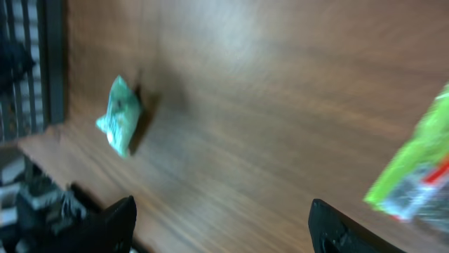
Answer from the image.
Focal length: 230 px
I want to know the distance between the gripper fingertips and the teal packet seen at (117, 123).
It measures 30.0 centimeters.

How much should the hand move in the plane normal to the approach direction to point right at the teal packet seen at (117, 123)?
Go 16.1 centimeters left and 6.9 centimeters down.

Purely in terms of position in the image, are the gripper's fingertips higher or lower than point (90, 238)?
The gripper's fingertips are higher in the image.

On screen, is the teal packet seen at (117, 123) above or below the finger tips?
In the photo, the teal packet seen at (117, 123) is above the finger tips.

